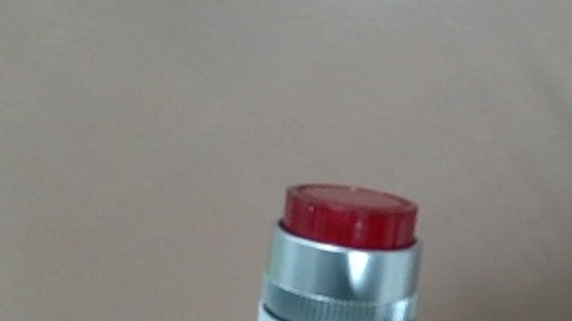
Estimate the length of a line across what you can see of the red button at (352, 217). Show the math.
Actual size ≈ 2.3 cm
Opposite edges: (284, 207), (415, 227)
Apparent size = √((415 − 284)² + (227 − 207)²) = 133 px
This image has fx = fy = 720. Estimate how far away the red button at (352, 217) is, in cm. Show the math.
Depth = focal length × actual size / apparent size = 720 × 2.3 / 133 = 12.5 cm
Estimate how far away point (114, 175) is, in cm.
48.1
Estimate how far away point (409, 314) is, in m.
0.128
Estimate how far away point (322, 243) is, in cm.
11.7
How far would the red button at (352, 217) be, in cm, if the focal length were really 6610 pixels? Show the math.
Depth = focal length × actual size / apparent size = 6610 × 2.3 / 133 = 114.3 cm
